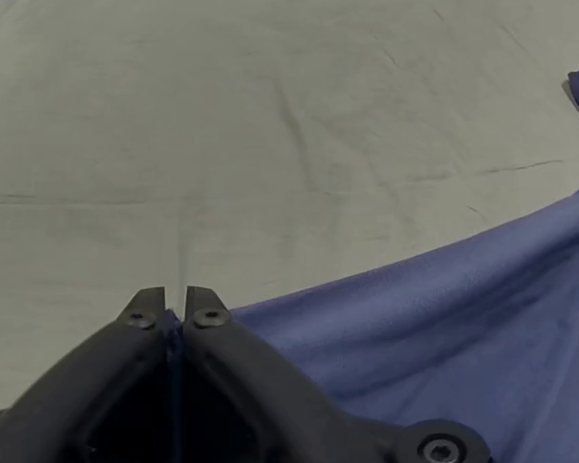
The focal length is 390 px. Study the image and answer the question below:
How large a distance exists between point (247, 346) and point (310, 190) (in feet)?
0.579

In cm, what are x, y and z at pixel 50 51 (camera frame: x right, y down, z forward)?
(-23.5, -17.3, 29.8)

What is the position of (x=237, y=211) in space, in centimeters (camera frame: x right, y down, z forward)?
(-3.2, -1.3, 24.0)

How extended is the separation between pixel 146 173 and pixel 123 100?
82mm

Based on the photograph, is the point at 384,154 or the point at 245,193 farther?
the point at 384,154

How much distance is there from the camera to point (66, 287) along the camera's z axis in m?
0.197

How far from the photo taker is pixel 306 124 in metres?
0.285

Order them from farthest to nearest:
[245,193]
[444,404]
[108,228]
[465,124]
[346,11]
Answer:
[346,11] → [465,124] → [245,193] → [108,228] → [444,404]

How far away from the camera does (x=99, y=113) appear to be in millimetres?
266

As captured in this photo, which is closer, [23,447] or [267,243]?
[23,447]

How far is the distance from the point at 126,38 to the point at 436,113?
303mm

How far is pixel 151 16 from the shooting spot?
0.345 metres

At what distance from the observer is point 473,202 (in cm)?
26.7

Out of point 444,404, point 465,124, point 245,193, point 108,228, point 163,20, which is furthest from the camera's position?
point 163,20

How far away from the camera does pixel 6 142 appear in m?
0.237

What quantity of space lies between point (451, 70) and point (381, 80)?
86 mm

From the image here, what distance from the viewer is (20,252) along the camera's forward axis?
7.88 inches

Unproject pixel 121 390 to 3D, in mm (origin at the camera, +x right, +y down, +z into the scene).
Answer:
(-32, 36, 73)

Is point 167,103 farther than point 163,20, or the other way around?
point 163,20

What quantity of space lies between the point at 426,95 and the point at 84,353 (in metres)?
0.328

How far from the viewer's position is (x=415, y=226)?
0.252 meters

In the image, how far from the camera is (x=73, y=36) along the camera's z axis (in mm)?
315

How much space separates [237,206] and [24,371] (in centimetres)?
16.1
